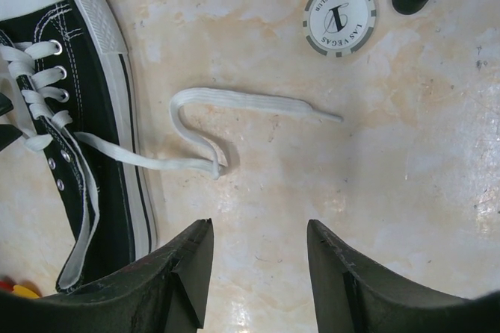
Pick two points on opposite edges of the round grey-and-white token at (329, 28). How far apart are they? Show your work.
Real size ~ 3.8 cm
Edges: (303, 28), (373, 28)
Apparent size = 373 - 303 = 70 px
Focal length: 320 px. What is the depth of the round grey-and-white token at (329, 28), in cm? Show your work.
Depth = focal length * real size / apparent size = 320 * 3.8 / 70 = 17.4 cm
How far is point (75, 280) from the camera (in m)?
0.222
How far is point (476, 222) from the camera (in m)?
0.184
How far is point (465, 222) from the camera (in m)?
0.186
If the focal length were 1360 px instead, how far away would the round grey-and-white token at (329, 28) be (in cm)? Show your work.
Depth = focal length * real size / apparent size = 1360 * 3.8 / 70 = 73.8 cm
